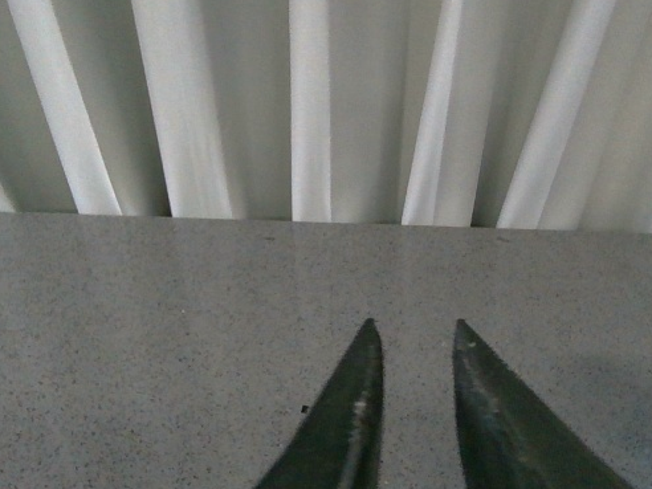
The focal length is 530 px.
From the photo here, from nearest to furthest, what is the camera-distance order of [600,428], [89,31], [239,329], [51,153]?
1. [600,428]
2. [239,329]
3. [89,31]
4. [51,153]

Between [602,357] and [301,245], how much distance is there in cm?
33.5

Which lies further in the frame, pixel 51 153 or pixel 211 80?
pixel 51 153

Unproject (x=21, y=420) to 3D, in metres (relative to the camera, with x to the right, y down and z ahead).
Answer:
(-0.235, 0.136, 0.426)

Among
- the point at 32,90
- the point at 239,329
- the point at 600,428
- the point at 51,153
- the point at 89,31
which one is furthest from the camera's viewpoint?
the point at 51,153

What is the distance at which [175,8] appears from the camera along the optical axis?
50.6 cm

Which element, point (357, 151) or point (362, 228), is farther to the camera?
point (362, 228)

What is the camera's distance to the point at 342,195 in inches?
25.05

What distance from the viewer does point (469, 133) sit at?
56.8 centimetres

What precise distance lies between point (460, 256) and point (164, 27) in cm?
39.5

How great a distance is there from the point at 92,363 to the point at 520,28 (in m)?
0.52

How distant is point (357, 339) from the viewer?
0.09 metres

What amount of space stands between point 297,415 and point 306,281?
6.71 inches

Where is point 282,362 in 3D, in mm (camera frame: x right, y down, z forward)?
(-37, 103, 470)

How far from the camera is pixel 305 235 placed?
2.108 feet

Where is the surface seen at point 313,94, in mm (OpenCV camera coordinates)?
(-13, -157, 550)

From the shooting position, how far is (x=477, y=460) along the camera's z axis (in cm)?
8.2

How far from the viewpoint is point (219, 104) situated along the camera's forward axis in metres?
0.57

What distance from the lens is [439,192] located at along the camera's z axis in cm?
61.9

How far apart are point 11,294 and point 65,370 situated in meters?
0.14

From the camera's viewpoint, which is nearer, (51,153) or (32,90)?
(32,90)

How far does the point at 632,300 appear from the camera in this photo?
1.744 feet

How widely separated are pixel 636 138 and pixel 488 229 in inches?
7.89
